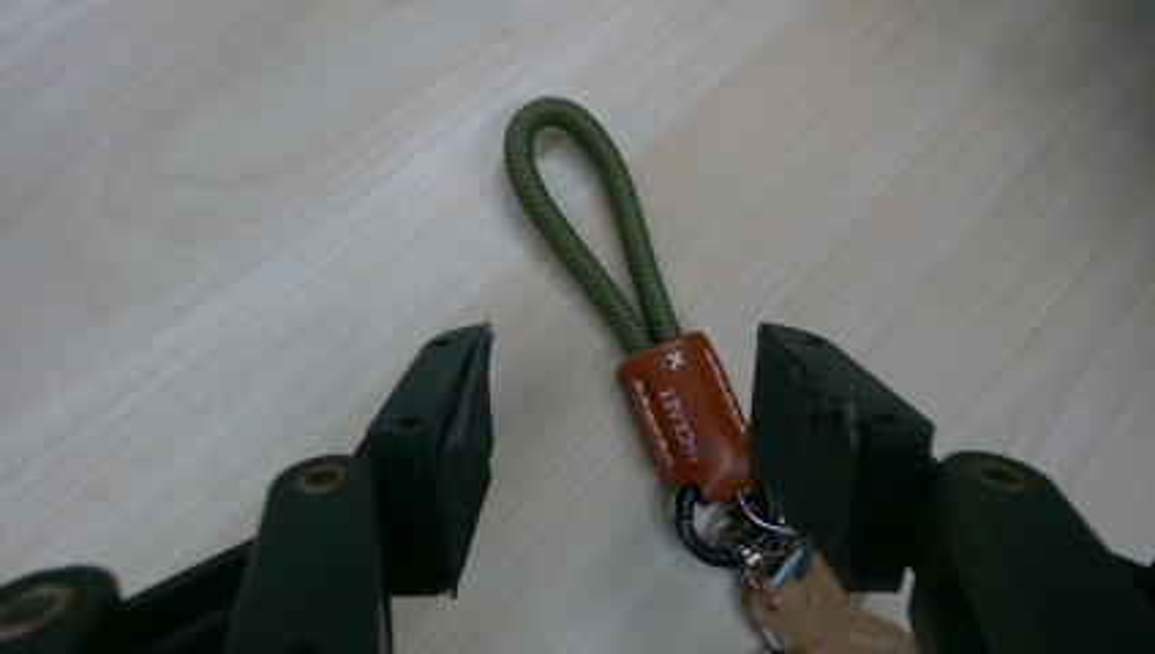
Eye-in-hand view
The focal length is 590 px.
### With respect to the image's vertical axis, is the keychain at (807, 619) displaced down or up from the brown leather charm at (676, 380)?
down

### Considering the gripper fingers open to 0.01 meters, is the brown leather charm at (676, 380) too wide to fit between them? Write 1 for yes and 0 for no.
1

